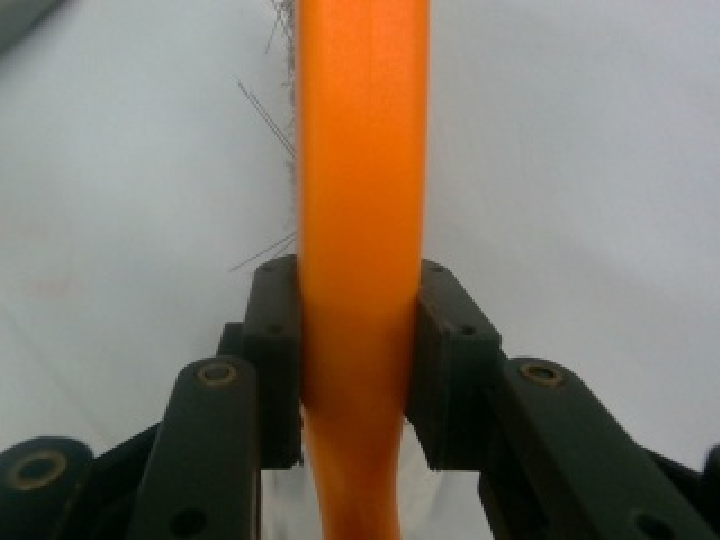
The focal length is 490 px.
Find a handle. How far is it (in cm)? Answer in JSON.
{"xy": [363, 214], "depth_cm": 8.5}
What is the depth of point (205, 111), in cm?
18.7
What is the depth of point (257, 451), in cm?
6.2
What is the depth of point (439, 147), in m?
0.166
